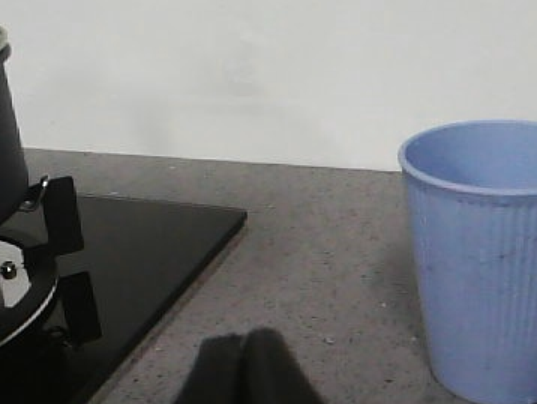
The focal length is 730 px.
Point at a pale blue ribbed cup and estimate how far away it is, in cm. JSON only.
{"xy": [504, 194], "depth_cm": 26.2}
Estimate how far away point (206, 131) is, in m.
0.629
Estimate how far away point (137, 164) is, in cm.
64.0
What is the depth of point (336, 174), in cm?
57.7
